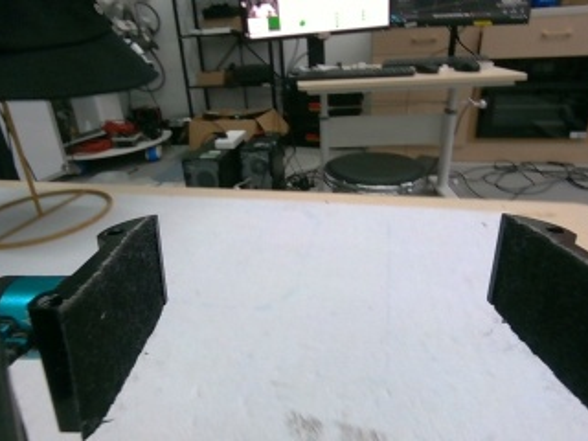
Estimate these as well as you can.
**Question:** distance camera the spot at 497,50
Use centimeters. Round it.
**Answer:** 223 centimeters

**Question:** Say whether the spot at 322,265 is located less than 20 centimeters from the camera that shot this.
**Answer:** no

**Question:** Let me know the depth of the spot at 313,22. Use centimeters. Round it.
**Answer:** 168 centimeters

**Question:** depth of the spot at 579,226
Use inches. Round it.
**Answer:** 16 inches

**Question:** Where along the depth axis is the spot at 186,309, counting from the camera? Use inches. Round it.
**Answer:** 12 inches

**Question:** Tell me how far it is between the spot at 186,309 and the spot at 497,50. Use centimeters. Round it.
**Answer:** 249 centimeters

